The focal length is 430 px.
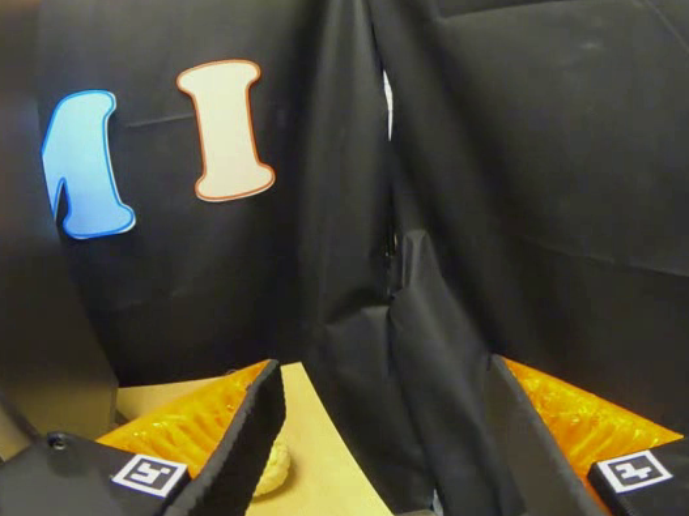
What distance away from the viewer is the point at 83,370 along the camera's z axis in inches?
18.85

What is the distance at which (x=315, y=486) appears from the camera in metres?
0.537

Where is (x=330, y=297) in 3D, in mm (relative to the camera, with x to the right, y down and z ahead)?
(-33, 101, 931)

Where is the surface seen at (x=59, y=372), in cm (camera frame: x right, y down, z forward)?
(-34.7, 17.6, 40.3)

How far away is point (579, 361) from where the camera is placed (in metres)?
0.527

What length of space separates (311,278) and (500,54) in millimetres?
657

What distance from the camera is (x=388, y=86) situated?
0.748 m

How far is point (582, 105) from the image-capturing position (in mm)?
416

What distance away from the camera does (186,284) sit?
0.831 metres

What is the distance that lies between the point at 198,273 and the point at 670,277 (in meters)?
0.822

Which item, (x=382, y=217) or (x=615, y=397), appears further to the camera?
(x=382, y=217)

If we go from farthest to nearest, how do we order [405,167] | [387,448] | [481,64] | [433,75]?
[387,448]
[405,167]
[433,75]
[481,64]

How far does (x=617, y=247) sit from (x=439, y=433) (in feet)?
2.021

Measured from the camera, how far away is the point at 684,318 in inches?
14.61

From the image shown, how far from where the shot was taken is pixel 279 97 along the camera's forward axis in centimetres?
79.4

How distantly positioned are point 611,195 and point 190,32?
2.660 ft

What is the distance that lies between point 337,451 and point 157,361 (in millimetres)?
468

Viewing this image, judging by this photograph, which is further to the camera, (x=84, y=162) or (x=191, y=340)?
(x=191, y=340)

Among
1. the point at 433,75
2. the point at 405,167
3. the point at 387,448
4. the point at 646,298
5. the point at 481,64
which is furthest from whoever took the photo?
the point at 387,448

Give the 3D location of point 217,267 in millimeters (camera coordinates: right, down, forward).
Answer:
(-268, 28, 854)

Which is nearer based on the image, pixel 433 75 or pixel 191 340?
pixel 433 75

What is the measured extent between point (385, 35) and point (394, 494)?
4.266 feet

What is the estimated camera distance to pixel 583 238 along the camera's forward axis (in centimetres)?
47.5
